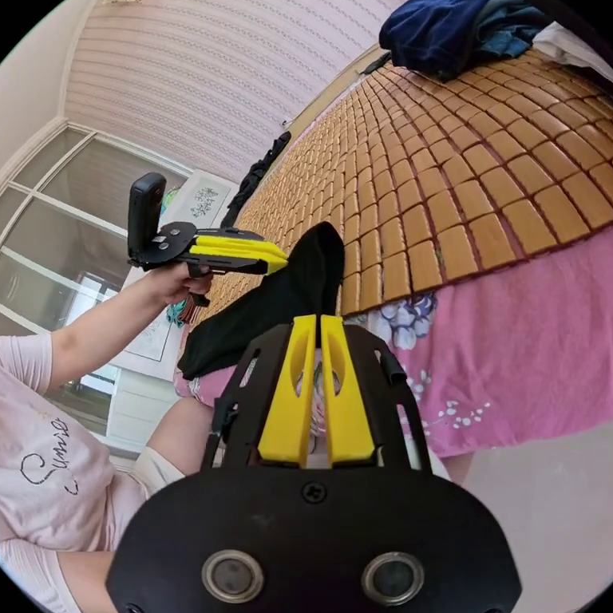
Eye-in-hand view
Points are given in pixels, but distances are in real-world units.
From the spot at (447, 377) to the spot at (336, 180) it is 29.9 centimetres.
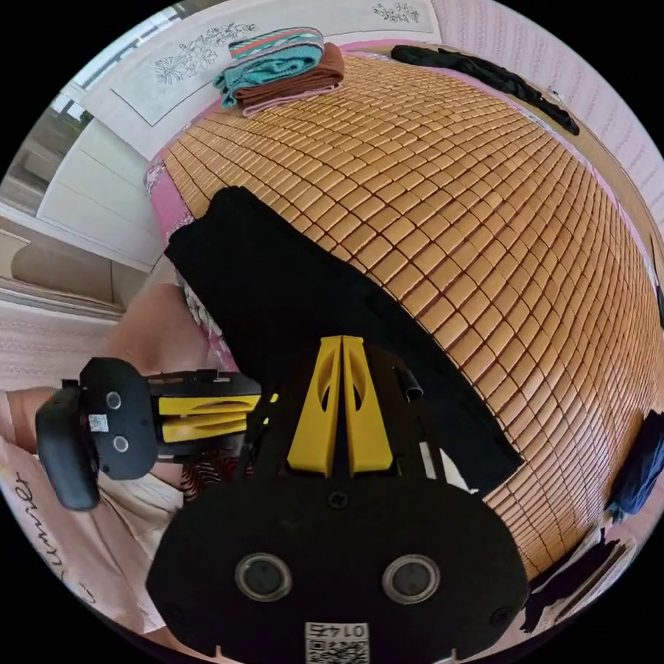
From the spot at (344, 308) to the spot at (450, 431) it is 16.5 centimetres.
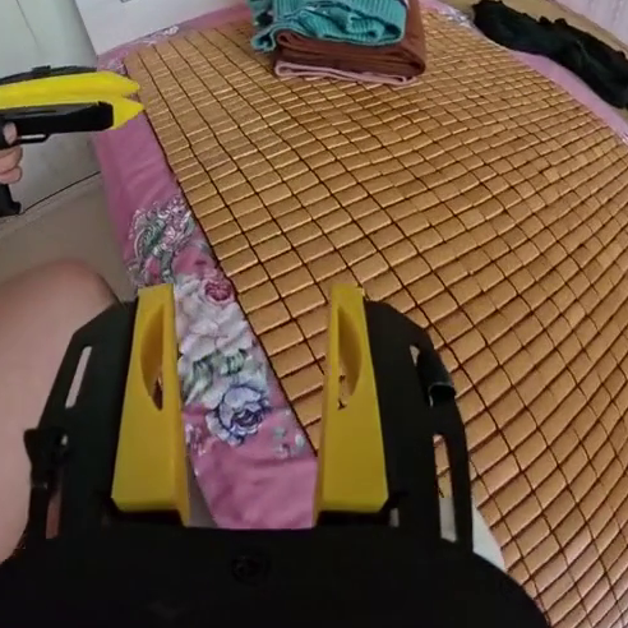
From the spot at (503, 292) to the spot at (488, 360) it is 8.4 centimetres.
